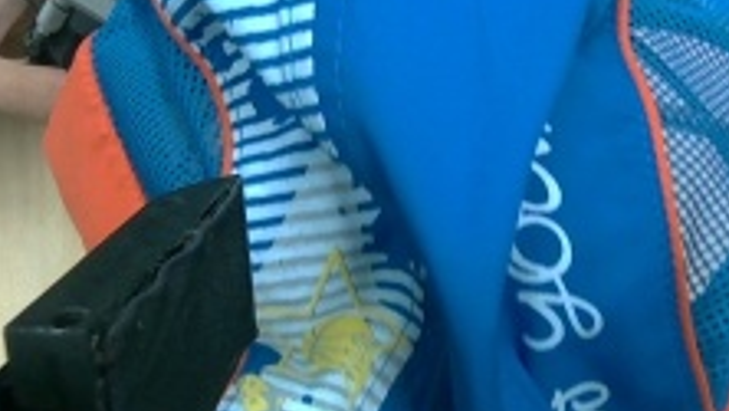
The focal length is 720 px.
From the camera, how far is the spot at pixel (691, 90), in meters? 0.128 meters
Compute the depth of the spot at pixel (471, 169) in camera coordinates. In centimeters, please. 9.6 centimeters
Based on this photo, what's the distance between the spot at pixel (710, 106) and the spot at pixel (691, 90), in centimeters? 0.5 centimeters
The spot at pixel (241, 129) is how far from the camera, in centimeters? 13.6 centimeters
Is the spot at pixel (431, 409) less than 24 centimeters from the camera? yes
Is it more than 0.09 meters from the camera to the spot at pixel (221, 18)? yes
